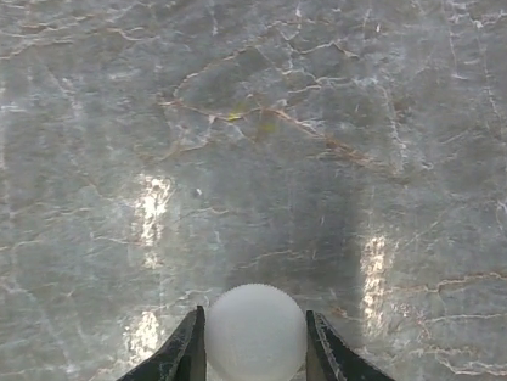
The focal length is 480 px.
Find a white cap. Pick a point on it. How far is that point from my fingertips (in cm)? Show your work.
Where the fingertips would meet: at (259, 324), depth ≈ 14.9 cm
White cap: at (258, 348), depth ≈ 14.4 cm
Ahead = object depth - fingertip depth = 14.4 - 14.9 = -0.5 cm
Right of the fingertips ≈ 0.0 cm
Down from the fingertips ≈ 0.7 cm
Straight-line distance = sqrt(ahead^2 + right^2 + down^2) = sqrt((-0.5)^2 + 0.0^2 + 0.7^2) = 0.9 cm
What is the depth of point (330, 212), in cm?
16.0
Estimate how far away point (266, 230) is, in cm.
16.3
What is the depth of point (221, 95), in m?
0.158
